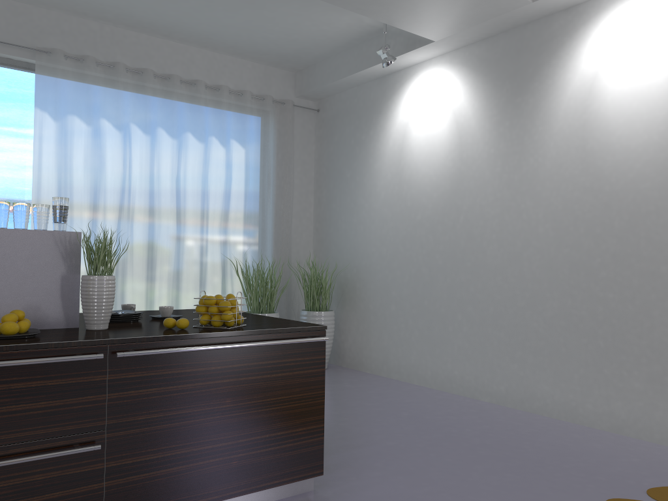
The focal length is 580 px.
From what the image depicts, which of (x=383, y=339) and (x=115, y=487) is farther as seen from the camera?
(x=383, y=339)

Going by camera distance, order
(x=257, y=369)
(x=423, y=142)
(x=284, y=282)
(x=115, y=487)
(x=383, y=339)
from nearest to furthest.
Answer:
(x=115, y=487)
(x=257, y=369)
(x=423, y=142)
(x=383, y=339)
(x=284, y=282)

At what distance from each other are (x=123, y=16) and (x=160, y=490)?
15.3 feet

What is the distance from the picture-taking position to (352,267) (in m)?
6.55

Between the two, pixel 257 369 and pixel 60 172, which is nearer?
pixel 257 369

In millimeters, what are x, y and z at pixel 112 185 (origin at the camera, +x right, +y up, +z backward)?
(-2170, 636, -5668)

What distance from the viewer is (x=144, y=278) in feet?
19.1

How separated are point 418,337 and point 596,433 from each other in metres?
1.94

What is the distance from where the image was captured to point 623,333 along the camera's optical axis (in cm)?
410

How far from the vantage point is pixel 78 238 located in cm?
270

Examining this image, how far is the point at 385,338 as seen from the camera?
6.08 m

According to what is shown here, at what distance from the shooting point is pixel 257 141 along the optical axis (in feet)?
21.9

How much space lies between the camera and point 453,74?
5437 millimetres

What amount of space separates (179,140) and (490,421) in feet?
13.4

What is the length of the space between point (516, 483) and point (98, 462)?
84.7 inches

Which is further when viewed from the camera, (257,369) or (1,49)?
(1,49)

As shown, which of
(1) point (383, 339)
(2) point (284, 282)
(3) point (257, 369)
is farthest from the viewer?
(2) point (284, 282)

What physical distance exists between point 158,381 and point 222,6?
13.0 feet

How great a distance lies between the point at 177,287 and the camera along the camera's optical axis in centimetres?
606

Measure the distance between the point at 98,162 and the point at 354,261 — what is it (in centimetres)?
286

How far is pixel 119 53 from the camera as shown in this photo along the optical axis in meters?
5.79

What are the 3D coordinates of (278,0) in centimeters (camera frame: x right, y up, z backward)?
(-49, 221, -512)

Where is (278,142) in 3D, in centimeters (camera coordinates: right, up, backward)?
(-65, 128, -686)
